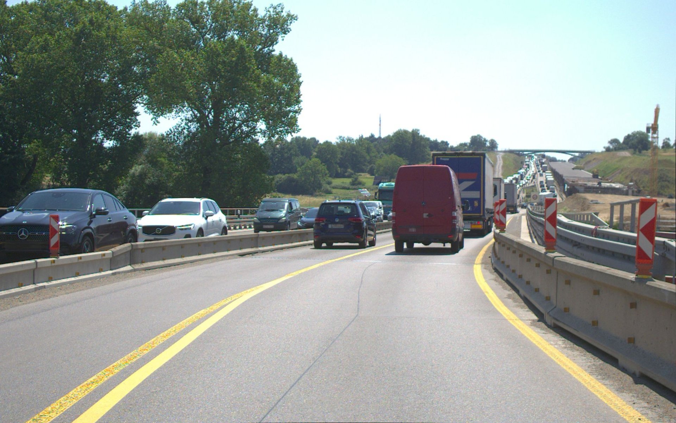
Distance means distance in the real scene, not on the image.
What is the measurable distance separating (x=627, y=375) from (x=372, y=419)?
10.5 ft

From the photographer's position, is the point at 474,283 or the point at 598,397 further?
the point at 474,283

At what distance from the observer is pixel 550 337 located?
43.7 ft

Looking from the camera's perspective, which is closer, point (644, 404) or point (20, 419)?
point (20, 419)

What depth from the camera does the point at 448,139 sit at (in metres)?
58.2

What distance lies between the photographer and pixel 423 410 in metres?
8.63

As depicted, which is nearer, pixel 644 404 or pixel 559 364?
pixel 644 404

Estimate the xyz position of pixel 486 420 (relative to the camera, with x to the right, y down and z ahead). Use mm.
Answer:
(1036, 1451, 8284)

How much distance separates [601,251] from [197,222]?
779 inches

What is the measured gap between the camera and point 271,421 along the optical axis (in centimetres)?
826

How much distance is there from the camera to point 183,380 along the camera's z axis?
987 centimetres

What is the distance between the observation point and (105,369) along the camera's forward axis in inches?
412

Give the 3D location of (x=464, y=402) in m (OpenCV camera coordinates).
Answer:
(0.96, 1.45, 9.00)

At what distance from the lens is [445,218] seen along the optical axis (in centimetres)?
3516

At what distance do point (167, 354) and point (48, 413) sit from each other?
10.4ft

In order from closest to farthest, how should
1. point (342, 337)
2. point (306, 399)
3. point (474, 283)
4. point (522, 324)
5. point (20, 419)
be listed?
point (20, 419) < point (306, 399) < point (342, 337) < point (522, 324) < point (474, 283)

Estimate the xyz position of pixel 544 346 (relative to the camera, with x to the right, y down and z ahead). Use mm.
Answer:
(2163, 1428, 12487)

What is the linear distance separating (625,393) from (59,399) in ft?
14.3

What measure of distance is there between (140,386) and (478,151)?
4927 centimetres

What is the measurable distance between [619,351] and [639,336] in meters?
0.36

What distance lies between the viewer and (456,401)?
29.6 feet

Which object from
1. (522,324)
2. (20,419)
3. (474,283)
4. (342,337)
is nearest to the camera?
(20,419)

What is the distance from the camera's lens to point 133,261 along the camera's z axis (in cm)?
2352
